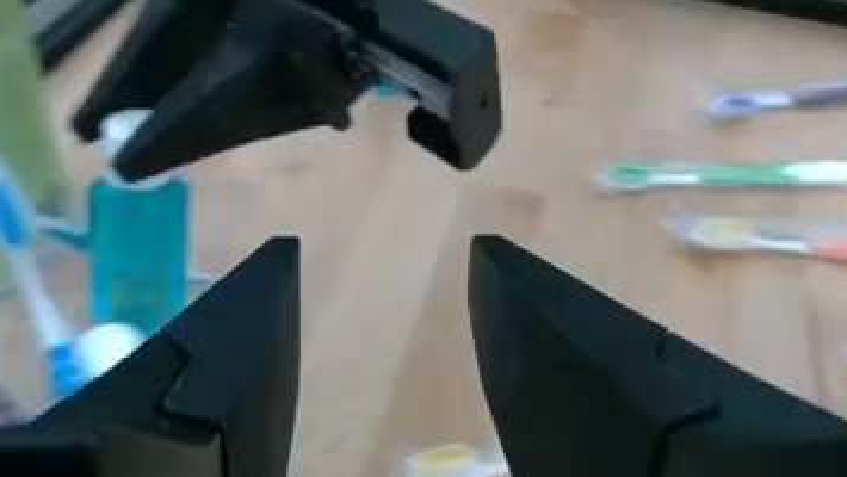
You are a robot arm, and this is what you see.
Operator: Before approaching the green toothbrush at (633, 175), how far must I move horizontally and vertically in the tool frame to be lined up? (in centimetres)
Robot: You'd move 18.6 cm to the right and 13.2 cm down.
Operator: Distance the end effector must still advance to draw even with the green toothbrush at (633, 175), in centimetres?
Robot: I'd say 33.5 cm.
